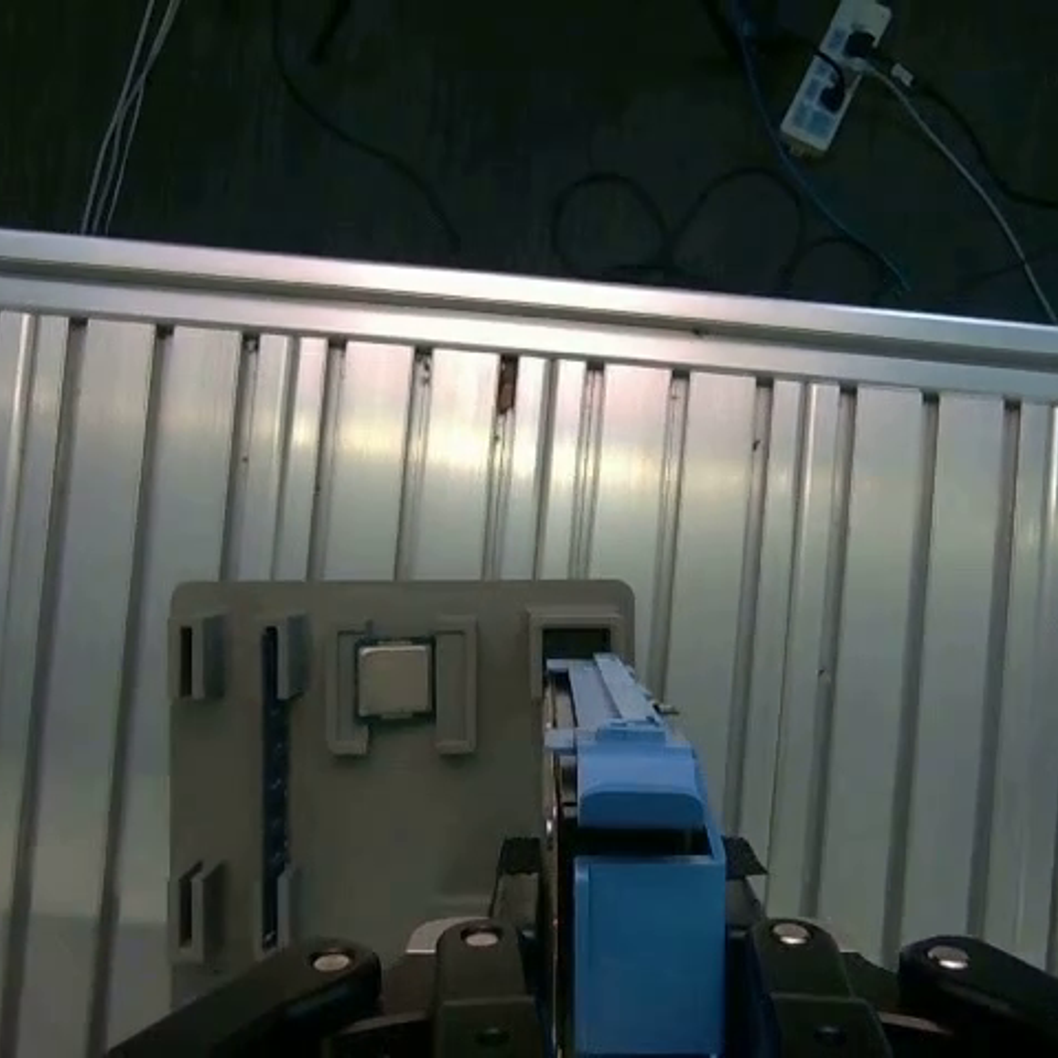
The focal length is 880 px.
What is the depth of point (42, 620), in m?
0.396
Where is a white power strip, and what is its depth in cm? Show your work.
Location: (810, 126)
Endpoints: (811, 61), (858, 85)
Size in pixels = sqrt((858 - 811)**2 + (85 - 61)**2) = 53 px
Real size ~ 7.6 cm
Depth = focal length * real size / size in pixels = 880 * 7.6 / 53 = 126.2 cm
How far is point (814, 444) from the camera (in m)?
0.411
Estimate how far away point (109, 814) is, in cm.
39.4
